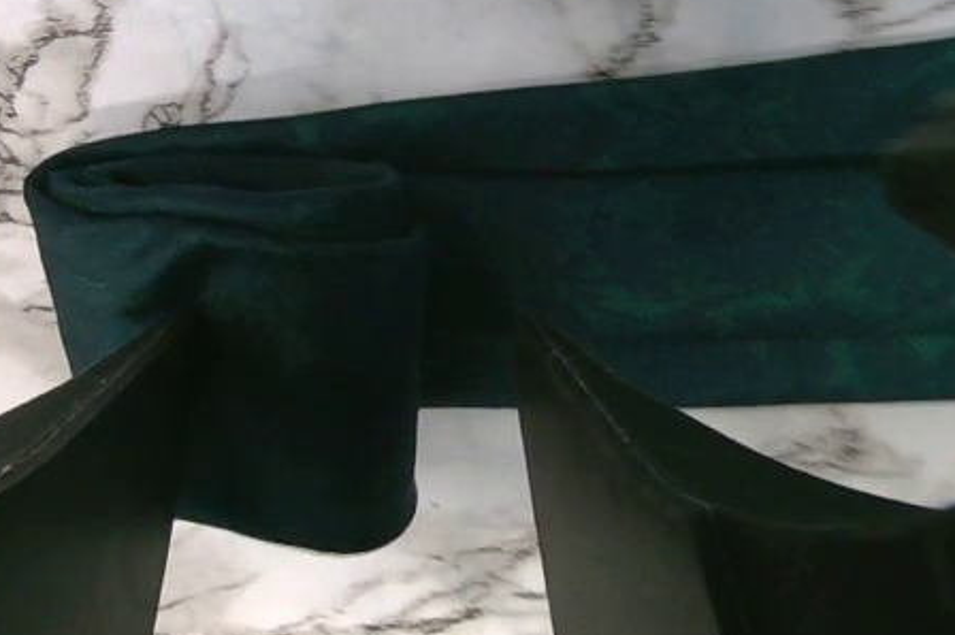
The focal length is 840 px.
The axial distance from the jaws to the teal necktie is 21mm.
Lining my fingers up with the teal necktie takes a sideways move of 65mm right.
